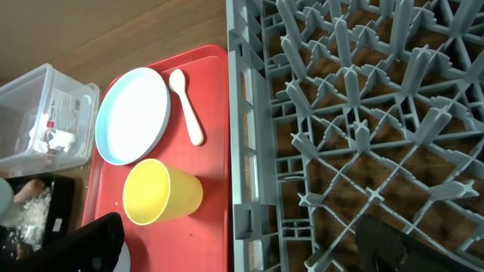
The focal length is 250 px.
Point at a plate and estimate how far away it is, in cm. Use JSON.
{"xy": [136, 113], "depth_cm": 45.6}
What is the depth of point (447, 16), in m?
0.256
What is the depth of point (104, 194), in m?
0.444
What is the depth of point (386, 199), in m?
0.248
